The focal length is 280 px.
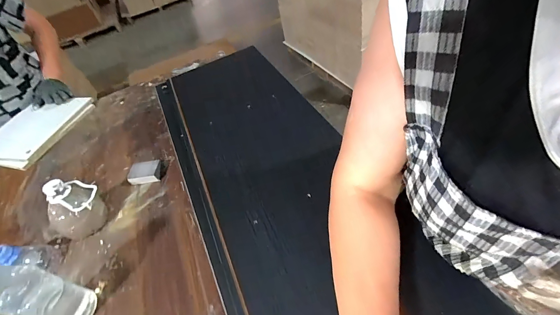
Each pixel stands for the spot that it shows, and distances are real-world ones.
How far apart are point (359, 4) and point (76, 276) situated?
1752 millimetres

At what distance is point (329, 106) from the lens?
1935mm

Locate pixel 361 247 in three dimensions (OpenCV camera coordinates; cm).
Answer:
(9.0, 9.9, 30.2)

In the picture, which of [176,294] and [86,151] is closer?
[176,294]

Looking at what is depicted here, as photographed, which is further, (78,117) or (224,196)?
(78,117)

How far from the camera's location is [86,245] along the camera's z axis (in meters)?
0.547

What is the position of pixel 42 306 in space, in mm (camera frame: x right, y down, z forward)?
(-354, 222, 411)

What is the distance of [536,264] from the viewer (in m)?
0.212

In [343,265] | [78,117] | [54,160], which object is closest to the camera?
[343,265]

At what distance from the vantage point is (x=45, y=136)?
0.787 metres

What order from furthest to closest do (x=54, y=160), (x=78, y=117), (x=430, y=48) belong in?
1. (x=78, y=117)
2. (x=54, y=160)
3. (x=430, y=48)

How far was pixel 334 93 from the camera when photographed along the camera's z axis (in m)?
2.038

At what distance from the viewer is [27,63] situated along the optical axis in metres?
0.902

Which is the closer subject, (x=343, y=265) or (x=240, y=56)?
(x=343, y=265)

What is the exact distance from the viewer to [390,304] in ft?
0.885

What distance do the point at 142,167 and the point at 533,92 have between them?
665 millimetres

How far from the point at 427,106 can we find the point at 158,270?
19.36 inches

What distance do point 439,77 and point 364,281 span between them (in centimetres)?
21.0

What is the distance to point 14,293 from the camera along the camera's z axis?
1.222 ft

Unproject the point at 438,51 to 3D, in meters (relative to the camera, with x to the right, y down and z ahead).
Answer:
(0.107, -0.072, 0.186)

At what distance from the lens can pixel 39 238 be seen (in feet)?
1.930

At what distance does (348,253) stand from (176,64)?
2.766 meters

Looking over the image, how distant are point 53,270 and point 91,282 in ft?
0.265
